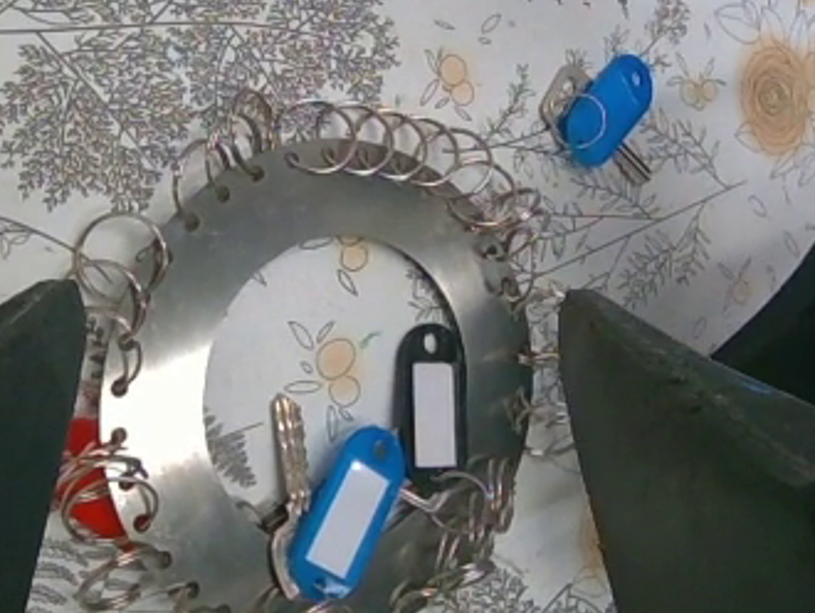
Prompt: Let me know the length of the blue-tagged key at (342, 527).
Response: 4.8 cm.

Prompt: Please report the distance between the lens and the blue-tagged key at (342, 527).
Response: 26.1 cm.

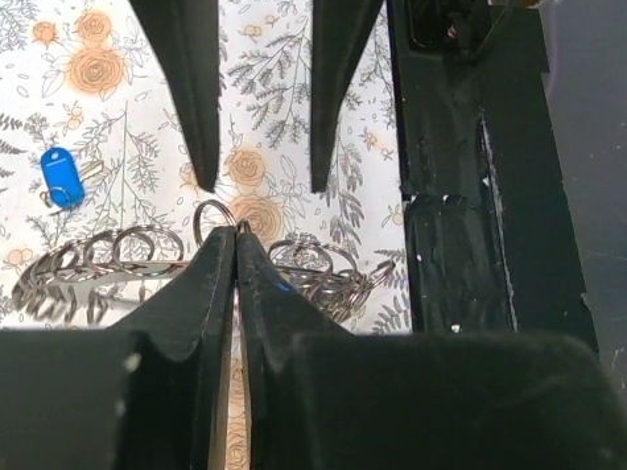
Prompt: Please report the distance between the lens and the blue-tagged key.
Response: 36.8 cm.

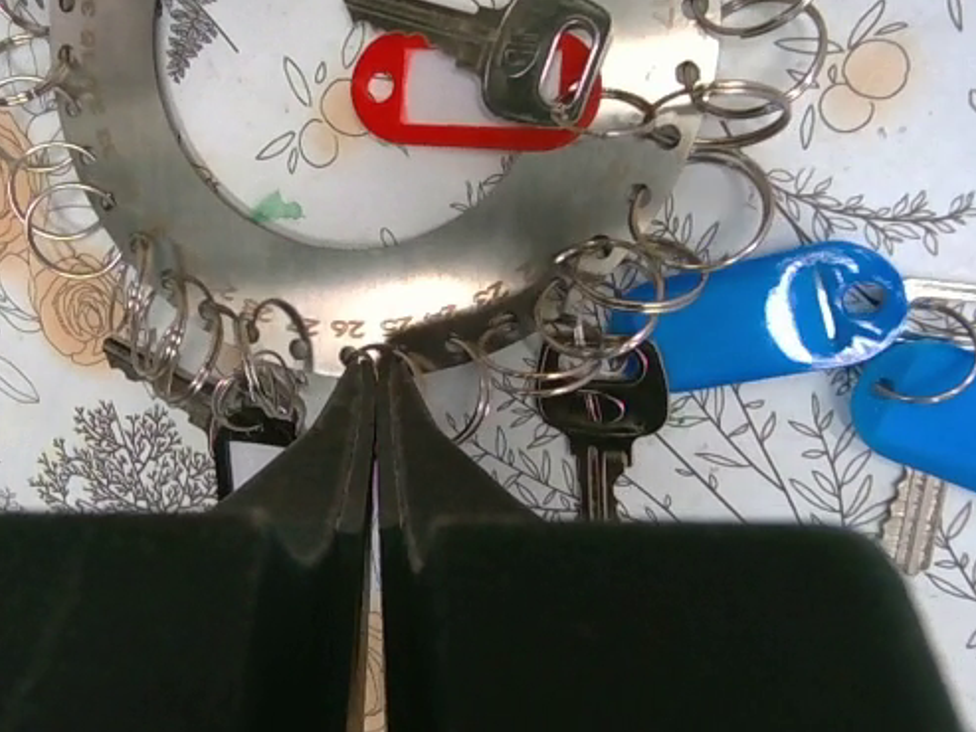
Prompt: Please report the distance between the lens and the blue-tagged key at (769, 317).
Response: 13.5 cm.

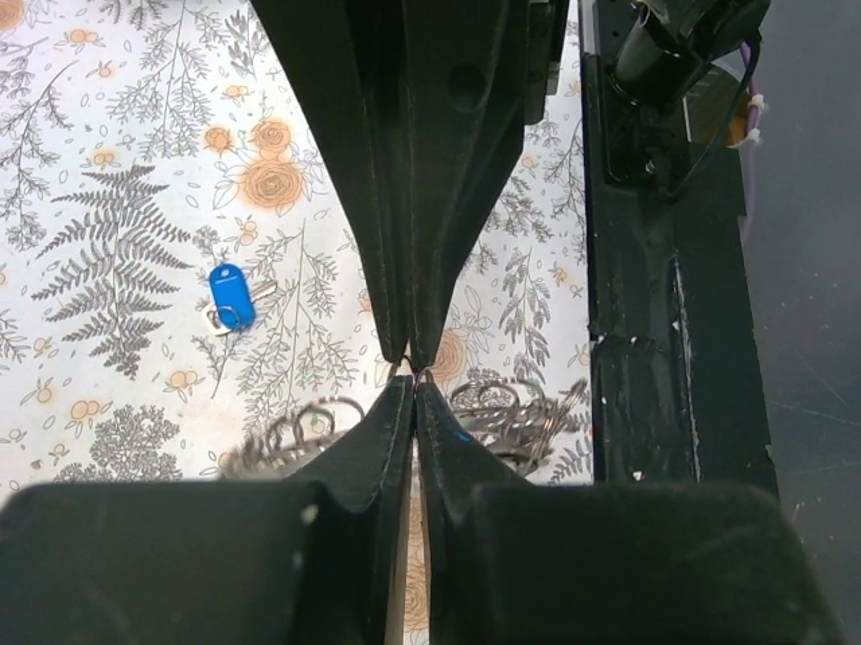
Prompt: Please report the distance between the lens and the tiny shiny blue key.
Response: 34.7 cm.

